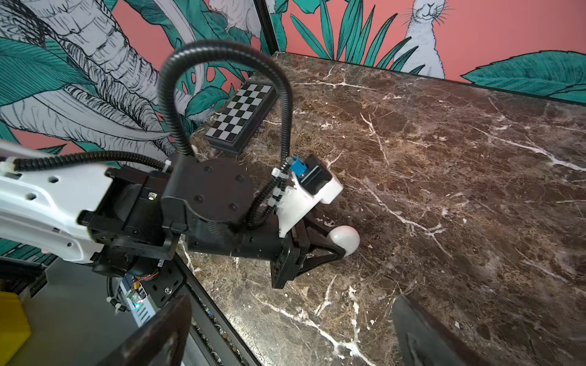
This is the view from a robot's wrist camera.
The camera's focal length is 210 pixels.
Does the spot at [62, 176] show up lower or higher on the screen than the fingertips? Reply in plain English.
The spot at [62, 176] is higher in the picture.
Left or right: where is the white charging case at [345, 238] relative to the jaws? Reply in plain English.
To grasp the white charging case at [345, 238], the jaws have to slide right.
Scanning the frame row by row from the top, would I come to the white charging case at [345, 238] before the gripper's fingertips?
Yes.
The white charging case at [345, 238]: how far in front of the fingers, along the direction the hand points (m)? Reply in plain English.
The gripper's remaining advance to be level with the white charging case at [345, 238] is 0.166 meters.
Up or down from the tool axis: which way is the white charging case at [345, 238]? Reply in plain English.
In the end effector's frame, pointing straight at the white charging case at [345, 238] requires the gripper to move down.
